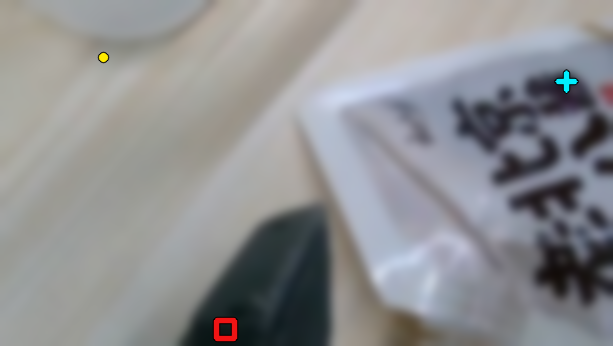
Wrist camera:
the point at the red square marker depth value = 7.5 cm
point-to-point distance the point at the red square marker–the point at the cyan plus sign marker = 11.8 cm
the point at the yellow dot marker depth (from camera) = 16.9 cm
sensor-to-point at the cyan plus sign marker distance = 15.7 cm
